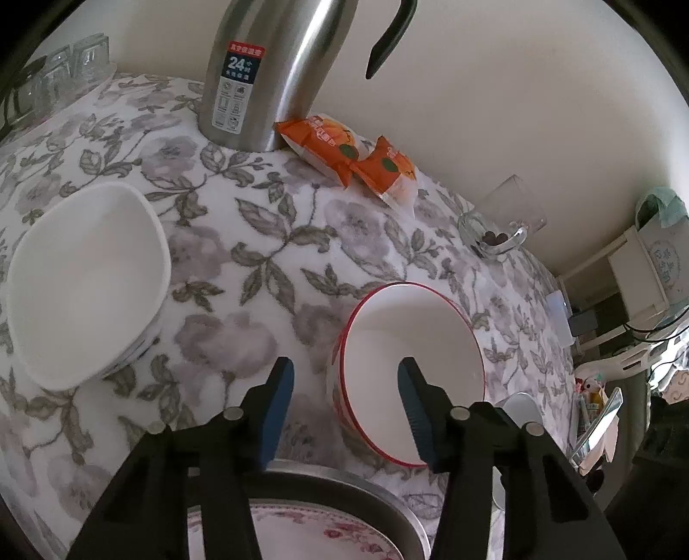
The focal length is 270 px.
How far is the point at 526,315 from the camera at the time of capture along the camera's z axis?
13.86 inches

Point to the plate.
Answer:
[301, 534]

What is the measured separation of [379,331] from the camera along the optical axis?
213 millimetres

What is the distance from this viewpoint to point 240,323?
169 millimetres

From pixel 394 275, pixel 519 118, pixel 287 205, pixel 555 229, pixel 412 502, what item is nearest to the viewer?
pixel 412 502

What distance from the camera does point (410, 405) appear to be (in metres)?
0.096

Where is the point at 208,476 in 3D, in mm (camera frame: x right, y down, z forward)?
(-33, 44, 47)

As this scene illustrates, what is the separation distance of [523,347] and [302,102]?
0.415 meters

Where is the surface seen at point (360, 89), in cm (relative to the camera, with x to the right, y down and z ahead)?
(2.4, -30.2, 29.9)

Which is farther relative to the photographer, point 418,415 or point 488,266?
point 488,266

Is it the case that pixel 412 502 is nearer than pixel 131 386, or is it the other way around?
pixel 131 386

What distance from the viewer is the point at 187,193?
18.7cm

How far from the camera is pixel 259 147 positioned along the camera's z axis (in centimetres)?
23.5

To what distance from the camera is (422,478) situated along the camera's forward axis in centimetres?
17.5

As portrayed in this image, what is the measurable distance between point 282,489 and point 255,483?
0.015m

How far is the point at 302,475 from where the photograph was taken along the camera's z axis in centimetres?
11.7

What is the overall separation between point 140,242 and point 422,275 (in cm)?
24.9

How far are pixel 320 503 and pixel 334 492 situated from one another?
0.011m
